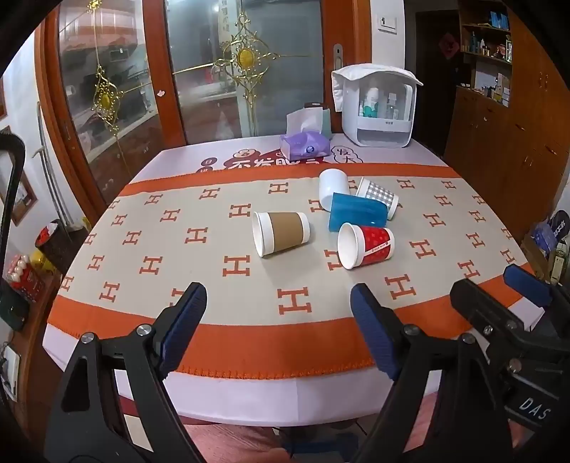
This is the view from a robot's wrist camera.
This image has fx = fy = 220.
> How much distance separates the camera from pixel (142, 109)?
777 mm
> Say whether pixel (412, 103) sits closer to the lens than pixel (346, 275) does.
nope
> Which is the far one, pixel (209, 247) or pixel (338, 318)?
pixel (209, 247)
